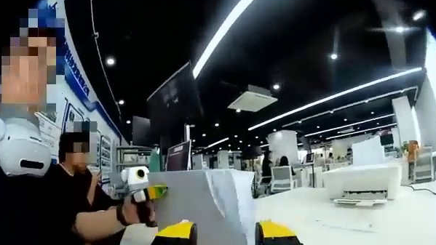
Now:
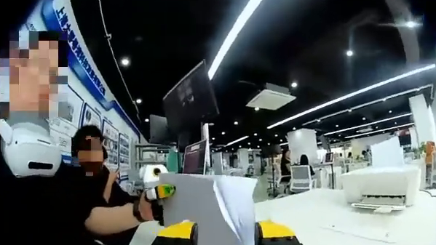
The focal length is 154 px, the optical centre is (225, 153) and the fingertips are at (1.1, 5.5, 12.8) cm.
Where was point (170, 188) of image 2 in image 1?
[163, 188]
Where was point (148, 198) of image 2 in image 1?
[136, 200]
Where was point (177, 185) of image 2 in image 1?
[169, 185]
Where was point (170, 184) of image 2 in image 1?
[162, 184]
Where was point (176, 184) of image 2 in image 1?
[168, 183]
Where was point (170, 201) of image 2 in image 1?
[162, 201]
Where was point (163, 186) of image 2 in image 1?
[154, 187]
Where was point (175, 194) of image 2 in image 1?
[168, 194]
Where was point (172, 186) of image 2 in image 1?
[165, 186]
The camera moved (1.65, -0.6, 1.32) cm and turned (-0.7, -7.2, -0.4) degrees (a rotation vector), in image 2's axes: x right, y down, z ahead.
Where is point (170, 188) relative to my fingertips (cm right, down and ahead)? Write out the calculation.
In image 1: (163, 188)
Lens distortion: too large to triangulate
Estimated depth ~ 27.2 cm
Right of the camera ~ -10.4 cm
Down from the camera ~ 6.6 cm
From the fingertips = (right, down, depth) - fingertips = (-10.4, 6.6, 27.2) - (1.1, 5.5, 12.8) = (-11.5, 1.1, 14.4) cm
Is that point where the fingertips would close? no
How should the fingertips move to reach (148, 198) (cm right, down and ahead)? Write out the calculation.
In image 1: (136, 200)
Lens distortion: too large to triangulate
Estimated depth ~ 30.2 cm
Right of the camera ~ -17.1 cm
Down from the camera ~ 9.9 cm
From the fingertips = (right, down, depth) - fingertips = (-17.1, 9.9, 30.2) - (1.1, 5.5, 12.8) = (-18.2, 4.4, 17.4) cm
Is that point where the fingertips would close? no
